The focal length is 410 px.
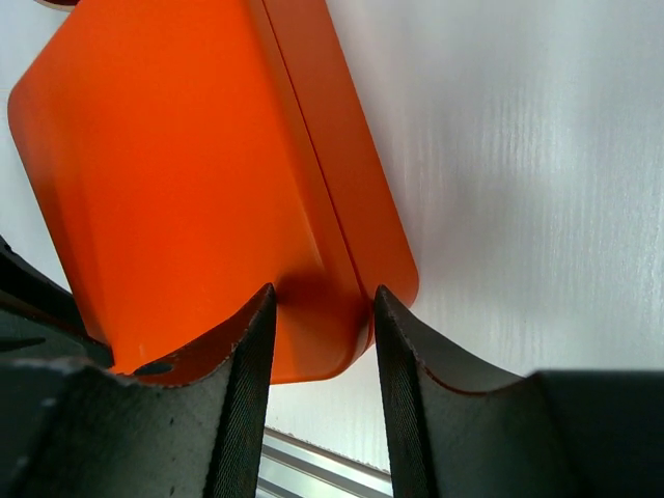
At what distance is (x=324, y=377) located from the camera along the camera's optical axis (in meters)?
0.14

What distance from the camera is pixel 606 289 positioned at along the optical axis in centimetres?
15.2

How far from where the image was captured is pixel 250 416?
9.4 centimetres

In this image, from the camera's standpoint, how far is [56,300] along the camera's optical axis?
239 mm

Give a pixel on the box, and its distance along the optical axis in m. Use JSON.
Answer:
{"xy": [187, 176], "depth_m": 0.155}

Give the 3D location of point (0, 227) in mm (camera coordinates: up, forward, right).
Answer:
(20, 395, -328)

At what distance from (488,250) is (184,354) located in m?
0.13

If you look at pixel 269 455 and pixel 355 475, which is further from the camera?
pixel 269 455

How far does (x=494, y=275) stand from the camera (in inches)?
6.77

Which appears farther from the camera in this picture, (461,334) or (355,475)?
(355,475)

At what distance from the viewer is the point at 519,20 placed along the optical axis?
147 mm

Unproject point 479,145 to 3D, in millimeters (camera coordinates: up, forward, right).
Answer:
(41, 163, 59)

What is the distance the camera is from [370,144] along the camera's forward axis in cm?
17.4

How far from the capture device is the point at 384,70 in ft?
0.58

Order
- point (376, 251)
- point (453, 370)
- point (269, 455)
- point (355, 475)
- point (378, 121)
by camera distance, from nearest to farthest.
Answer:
point (453, 370) → point (376, 251) → point (378, 121) → point (355, 475) → point (269, 455)

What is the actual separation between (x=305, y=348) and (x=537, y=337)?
9.8 centimetres

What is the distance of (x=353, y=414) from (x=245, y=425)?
15.2cm
